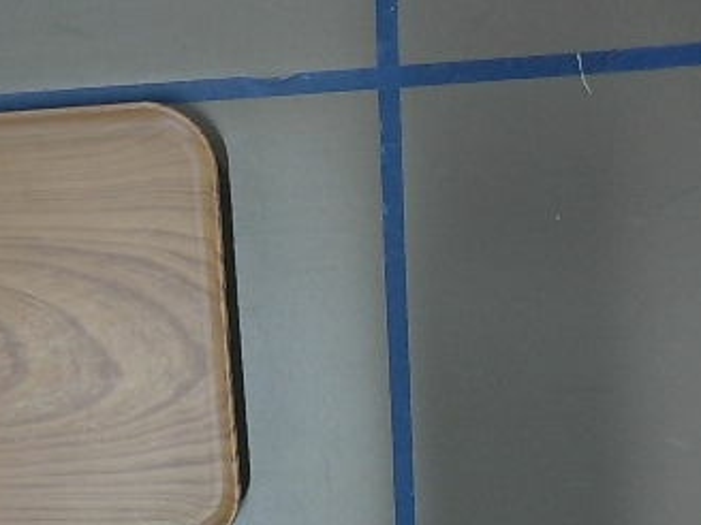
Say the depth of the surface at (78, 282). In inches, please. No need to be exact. It's 19 inches away.
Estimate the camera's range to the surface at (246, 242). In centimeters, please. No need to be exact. Close to 48 centimeters.
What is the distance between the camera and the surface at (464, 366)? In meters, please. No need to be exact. Close to 0.48 meters.
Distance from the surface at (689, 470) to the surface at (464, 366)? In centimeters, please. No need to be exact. Roughly 12 centimeters in a straight line.
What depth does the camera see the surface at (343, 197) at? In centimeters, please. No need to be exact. About 47 centimeters.
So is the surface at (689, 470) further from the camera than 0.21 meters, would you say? yes
